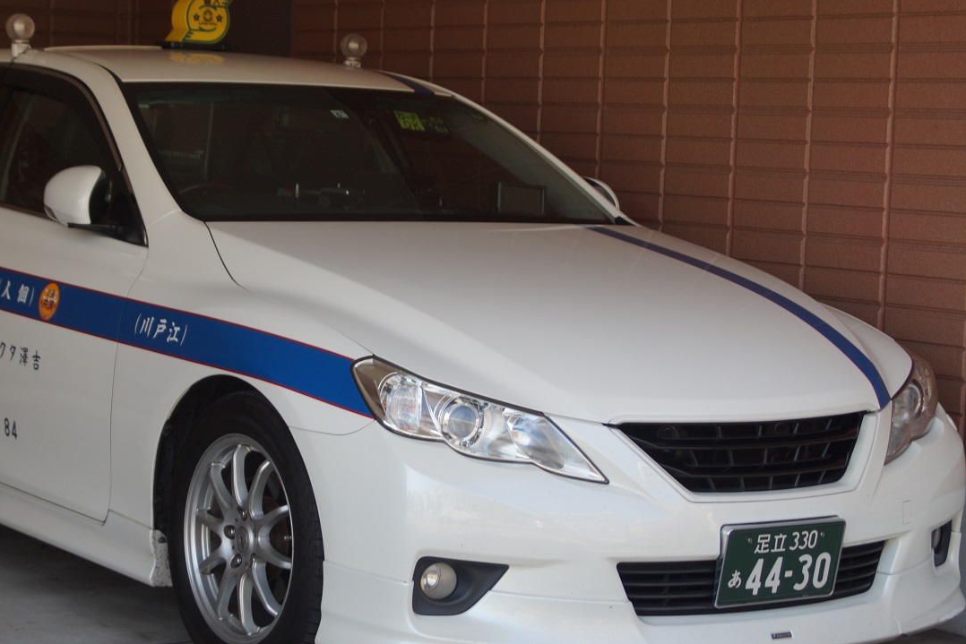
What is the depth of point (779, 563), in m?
4.24
